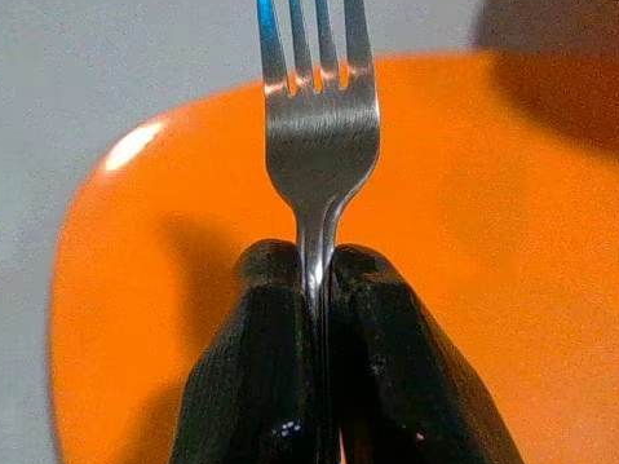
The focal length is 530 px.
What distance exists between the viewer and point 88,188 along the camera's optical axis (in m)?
0.17

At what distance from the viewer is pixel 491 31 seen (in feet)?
0.68

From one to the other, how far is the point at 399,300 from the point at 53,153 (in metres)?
0.18

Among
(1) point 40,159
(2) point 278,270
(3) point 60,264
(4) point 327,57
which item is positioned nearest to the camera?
(2) point 278,270

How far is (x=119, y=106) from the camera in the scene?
215 millimetres

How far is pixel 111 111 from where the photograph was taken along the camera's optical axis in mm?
214

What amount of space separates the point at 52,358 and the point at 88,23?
186mm

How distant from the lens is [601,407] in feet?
0.39

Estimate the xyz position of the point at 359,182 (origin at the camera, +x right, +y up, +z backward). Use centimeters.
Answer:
(1.0, 1.0, -10.7)

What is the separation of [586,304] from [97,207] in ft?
0.48

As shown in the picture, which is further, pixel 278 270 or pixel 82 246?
pixel 82 246

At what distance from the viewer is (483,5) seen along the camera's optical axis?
219mm

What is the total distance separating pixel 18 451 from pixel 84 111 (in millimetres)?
140

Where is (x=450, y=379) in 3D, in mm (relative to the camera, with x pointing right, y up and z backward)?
(17, -18, -65)

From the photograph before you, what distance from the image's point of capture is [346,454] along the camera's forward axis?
0.248 ft

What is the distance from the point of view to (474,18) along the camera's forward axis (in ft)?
0.70

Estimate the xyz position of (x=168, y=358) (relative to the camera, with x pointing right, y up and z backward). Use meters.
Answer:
(-0.039, -0.035, -0.142)

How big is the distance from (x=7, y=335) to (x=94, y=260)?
0.04 metres

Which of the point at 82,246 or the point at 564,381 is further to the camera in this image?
the point at 82,246

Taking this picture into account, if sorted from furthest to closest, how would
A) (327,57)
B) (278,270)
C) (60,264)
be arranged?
1. (60,264)
2. (327,57)
3. (278,270)

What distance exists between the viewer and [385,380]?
2.51 inches

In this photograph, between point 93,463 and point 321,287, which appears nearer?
point 321,287

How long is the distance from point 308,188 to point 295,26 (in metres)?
0.04
